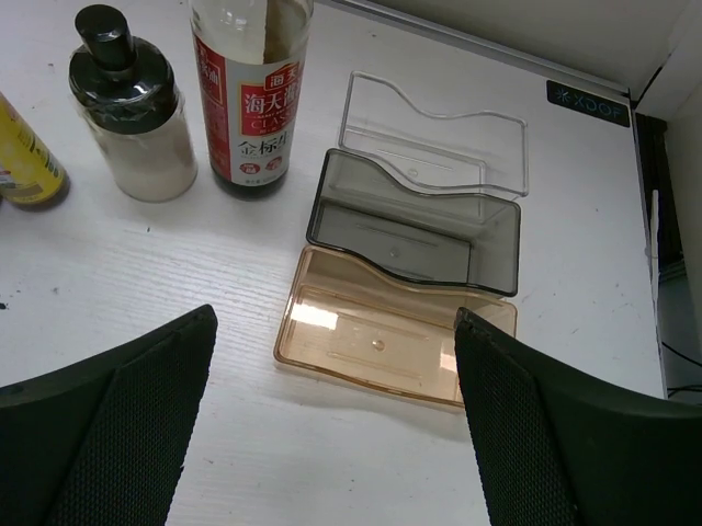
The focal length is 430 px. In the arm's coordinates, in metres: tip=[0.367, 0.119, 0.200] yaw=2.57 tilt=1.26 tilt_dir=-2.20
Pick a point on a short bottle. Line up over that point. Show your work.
Short bottle: pixel (121, 76)
Spot straight below the gripper: (289, 380)
Gap right in the picture ~ -0.115 m
Gap up in the picture ~ 0.151 m
Picture right, in the arm's axes = (cos(yaw), sin(yaw)) = (cos(2.57), sin(2.57)) = (-0.841, 0.541)
Picture up, in the arm's axes = (-sin(yaw), cos(yaw)) = (-0.541, -0.841)
Move = gap right * picture right + gap up * picture up = -0.115 * (-0.841, 0.541) + 0.151 * (-0.541, -0.841) = (0.015, -0.189) m
Goal = tip + move = (0.367, 0.119) + (0.015, -0.189) = (0.382, -0.070) m
Distance to move = sqrt(0.015**2 + (-0.189)**2) = 0.190 m
Lined up before moving (within 0.02 m)? 0.190 >= 0.02, so no
